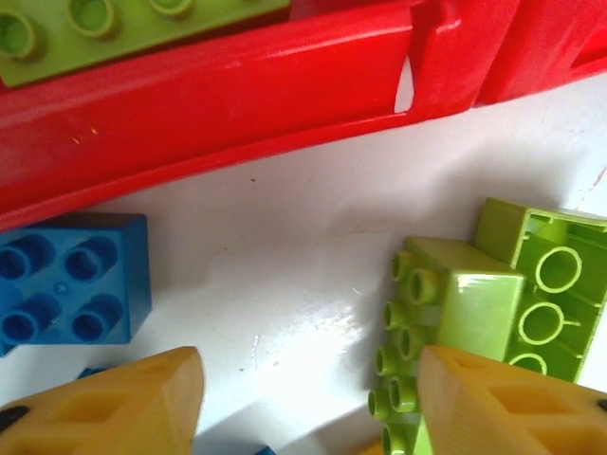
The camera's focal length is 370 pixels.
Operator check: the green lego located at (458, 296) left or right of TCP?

right

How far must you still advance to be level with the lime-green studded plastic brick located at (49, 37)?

0.6 in

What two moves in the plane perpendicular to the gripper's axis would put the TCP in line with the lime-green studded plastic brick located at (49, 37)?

left 2.1 in; up 2.9 in

